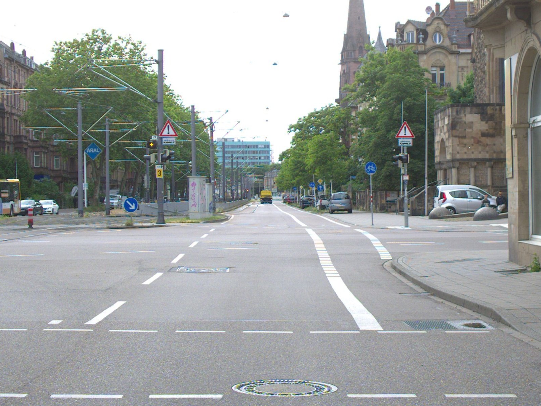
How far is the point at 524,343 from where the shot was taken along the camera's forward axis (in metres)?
11.4

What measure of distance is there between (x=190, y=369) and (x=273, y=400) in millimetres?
1655

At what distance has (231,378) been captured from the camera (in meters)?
9.21

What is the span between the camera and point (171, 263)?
79.7ft

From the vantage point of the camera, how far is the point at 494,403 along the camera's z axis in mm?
8132

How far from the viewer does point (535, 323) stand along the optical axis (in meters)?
12.7

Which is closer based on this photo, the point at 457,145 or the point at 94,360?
the point at 94,360

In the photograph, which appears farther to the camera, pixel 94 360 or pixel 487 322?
pixel 487 322

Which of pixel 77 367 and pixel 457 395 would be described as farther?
pixel 77 367

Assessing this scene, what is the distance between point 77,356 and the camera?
10.3 metres

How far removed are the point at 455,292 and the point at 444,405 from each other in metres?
9.33

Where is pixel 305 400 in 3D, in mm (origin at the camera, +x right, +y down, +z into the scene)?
(252, 1394, 8227)

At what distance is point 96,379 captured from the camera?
30.0ft

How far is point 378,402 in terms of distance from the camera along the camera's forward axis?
818 cm

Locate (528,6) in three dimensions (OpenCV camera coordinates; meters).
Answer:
(4.38, -3.31, 19.64)

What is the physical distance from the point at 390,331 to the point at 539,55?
9275 mm

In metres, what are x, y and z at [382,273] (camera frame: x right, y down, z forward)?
(2.14, 1.34, 22.11)

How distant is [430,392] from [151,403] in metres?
2.05

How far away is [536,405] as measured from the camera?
803 centimetres

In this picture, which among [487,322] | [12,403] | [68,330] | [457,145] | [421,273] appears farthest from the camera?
[457,145]

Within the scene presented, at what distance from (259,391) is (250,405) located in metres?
0.57

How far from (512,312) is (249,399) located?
613 centimetres

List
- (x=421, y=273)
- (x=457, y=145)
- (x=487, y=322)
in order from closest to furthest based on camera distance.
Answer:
1. (x=487, y=322)
2. (x=421, y=273)
3. (x=457, y=145)
